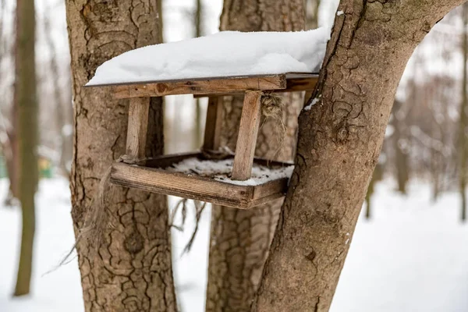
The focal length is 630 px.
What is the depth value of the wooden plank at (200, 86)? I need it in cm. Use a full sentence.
The wooden plank at (200, 86) sits 90.9 cm from the camera.
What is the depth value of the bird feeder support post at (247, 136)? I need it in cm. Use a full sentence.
The bird feeder support post at (247, 136) sits 91.2 cm from the camera.
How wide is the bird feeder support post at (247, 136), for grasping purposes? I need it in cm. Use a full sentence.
Edge to edge, the bird feeder support post at (247, 136) spans 2.5 cm.
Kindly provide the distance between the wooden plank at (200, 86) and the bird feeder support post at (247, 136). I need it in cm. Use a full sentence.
From the wooden plank at (200, 86) to the bird feeder support post at (247, 136) it is 9.8 cm.
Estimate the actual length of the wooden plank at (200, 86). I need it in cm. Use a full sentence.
The actual length of the wooden plank at (200, 86) is close to 24.7 cm.
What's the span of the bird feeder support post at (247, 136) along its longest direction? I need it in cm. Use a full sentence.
From one end to the other, the bird feeder support post at (247, 136) is roughly 13.1 cm.
